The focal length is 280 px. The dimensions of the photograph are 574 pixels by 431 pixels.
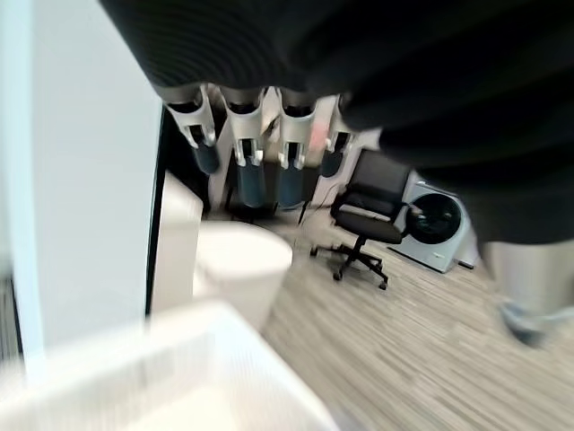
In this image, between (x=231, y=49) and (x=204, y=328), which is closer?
(x=231, y=49)

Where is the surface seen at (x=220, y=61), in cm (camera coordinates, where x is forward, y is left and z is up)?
(7.1, 1.8, 4.3)

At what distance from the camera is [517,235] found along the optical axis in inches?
3.15

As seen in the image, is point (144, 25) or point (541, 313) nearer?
point (144, 25)

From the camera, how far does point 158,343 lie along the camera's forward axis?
32.6cm

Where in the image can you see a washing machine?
[434, 228]

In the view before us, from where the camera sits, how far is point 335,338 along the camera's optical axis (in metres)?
1.451

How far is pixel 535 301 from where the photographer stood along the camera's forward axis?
0.322ft

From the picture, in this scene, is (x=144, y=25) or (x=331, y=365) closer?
(x=144, y=25)

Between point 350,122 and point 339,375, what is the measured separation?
1348 mm

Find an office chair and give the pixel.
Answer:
(369, 215)

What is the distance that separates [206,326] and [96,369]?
0.391ft

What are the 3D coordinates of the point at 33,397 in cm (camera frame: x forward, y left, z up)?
(24.3, 22.7, -14.5)

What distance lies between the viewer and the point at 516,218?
0.247 feet

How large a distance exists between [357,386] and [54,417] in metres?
1.171

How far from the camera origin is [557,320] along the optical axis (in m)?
0.103

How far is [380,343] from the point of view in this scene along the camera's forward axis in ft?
4.913

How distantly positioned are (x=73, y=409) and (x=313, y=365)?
3.651 feet

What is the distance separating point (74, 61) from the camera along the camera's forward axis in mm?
241
